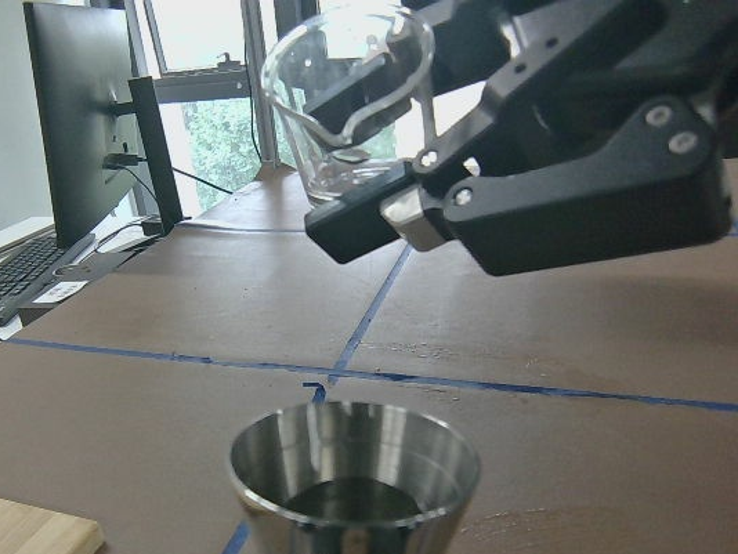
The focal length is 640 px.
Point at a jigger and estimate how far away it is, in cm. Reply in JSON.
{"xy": [355, 491], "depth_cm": 16.9}
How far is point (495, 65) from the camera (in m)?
0.21
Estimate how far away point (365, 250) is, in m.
0.22
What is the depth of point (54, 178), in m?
0.87
